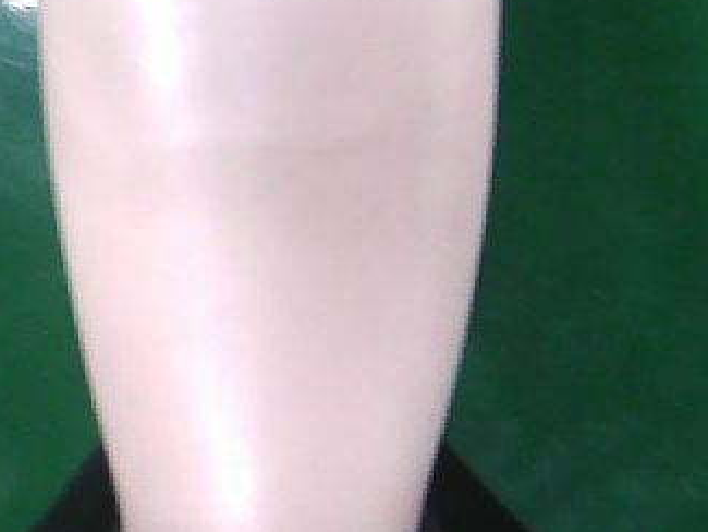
* **camera range to the spot at pixel (565, 467):** 21.1 cm.
* **the spot at pixel (96, 428) range from camera:** 20.6 cm.
* **distance between the spot at pixel (565, 467) and the spot at pixel (101, 138):** 14.7 cm.
* **depth to the spot at pixel (456, 44):** 10.1 cm.
* **depth excess of the spot at pixel (648, 352) over the spot at pixel (133, 262):** 11.6 cm.
* **the spot at pixel (247, 168) range from camera:** 8.7 cm.
* **line length the spot at pixel (133, 262) to the spot at pixel (648, 352):** 13.7 cm.
